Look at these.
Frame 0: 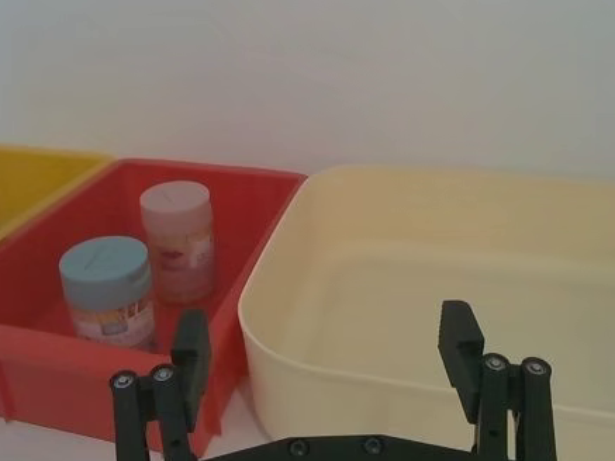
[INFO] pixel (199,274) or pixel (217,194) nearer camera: pixel (199,274)
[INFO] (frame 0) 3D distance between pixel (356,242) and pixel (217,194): 119 millimetres
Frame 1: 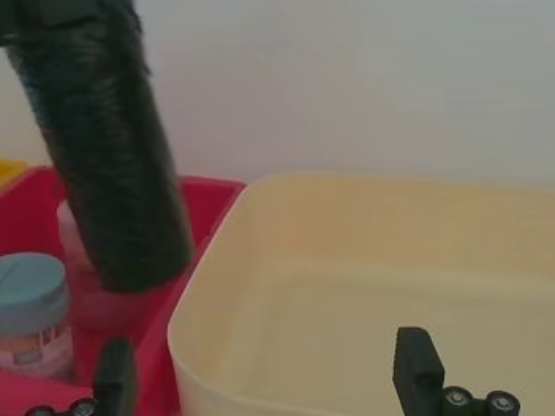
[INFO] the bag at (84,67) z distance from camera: 182 millimetres
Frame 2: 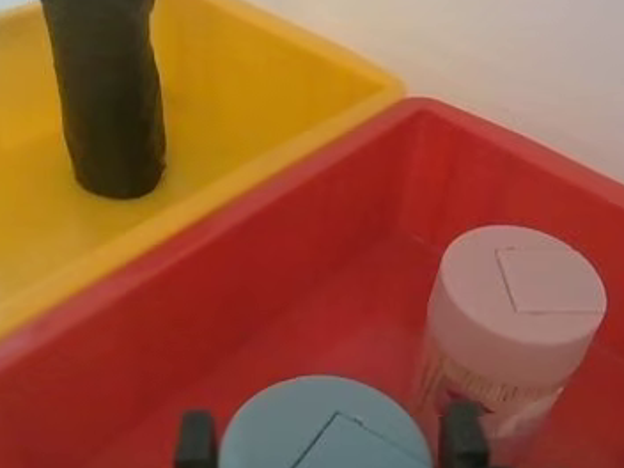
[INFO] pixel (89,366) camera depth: 205 millimetres
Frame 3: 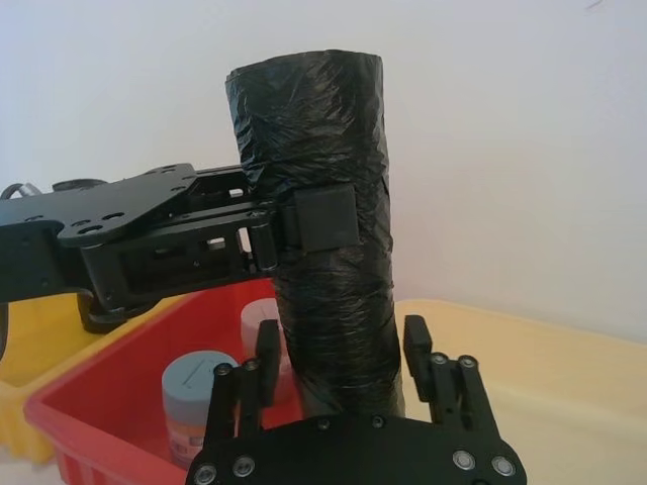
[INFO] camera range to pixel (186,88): 450 millimetres
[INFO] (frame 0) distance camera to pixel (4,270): 344 millimetres
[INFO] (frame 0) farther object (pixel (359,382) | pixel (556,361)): pixel (556,361)
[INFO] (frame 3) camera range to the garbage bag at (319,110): 100 millimetres
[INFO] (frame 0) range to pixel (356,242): 444 millimetres
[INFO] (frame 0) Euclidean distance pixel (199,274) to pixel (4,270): 123 millimetres
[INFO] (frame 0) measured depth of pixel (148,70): 494 millimetres
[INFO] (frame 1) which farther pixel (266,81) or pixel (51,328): pixel (266,81)
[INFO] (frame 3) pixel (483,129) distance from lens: 338 millimetres
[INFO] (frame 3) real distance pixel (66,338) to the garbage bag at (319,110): 421 millimetres
